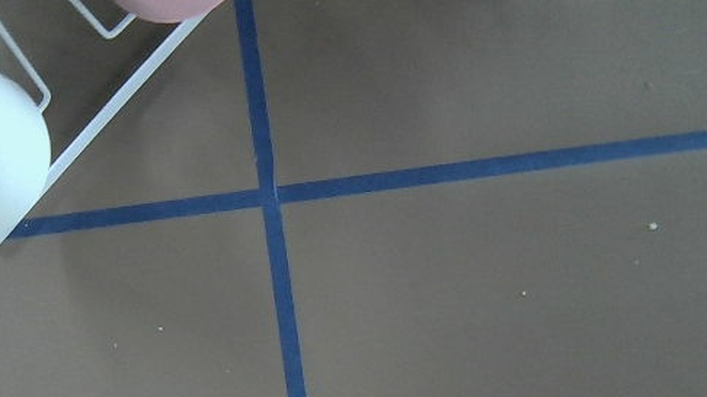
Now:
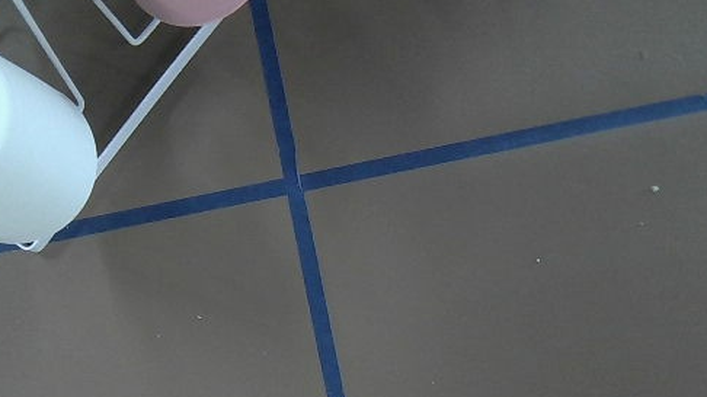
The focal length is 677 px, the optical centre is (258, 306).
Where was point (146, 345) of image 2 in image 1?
[102, 356]
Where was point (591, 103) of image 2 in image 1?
[589, 131]
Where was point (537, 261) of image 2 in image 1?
[521, 294]
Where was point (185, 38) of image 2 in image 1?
[162, 35]
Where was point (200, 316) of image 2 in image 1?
[161, 329]
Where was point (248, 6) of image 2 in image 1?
[231, 5]
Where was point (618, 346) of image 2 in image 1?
[602, 390]
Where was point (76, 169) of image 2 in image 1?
[19, 167]
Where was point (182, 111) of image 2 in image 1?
[157, 111]
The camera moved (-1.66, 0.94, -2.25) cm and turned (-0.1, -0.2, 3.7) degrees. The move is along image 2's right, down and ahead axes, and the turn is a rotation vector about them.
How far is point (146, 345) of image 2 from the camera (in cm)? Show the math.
In image 1: (102, 356)
Lens distortion: small
With the camera's turn undone = (102, 356) rotated by (0.1, 0.2, -3.7) degrees = (108, 365)
Shift in x = 108 - 146 = -38 px
Pixels from centre = 108 - 258 = -150 px
Depth = (focal length · move right - pixels from centre · move ahead) / shift = (677 · (-1.66) - (-150) · (-2.25)) / (-38) = (-1123.82 - 337.5) / (-38) = -1461.32 / (-38) = 38.5 cm
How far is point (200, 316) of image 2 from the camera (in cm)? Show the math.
In image 1: (161, 329)
Lens distortion: small
With the camera's turn undone = (161, 329) rotated by (0.1, 0.2, -3.7) degrees = (165, 334)
Shift in x = 165 - 200 = -35 px
Pixels from centre = 165 - 258 = -93 px
Depth = (focal length · move right - pixels from centre · move ahead) / shift = (677 · (-1.66) - (-93) · (-2.25)) / (-35) = (-1123.82 - 209.25) / (-35) = -1333.07 / (-35) = 38.1 cm
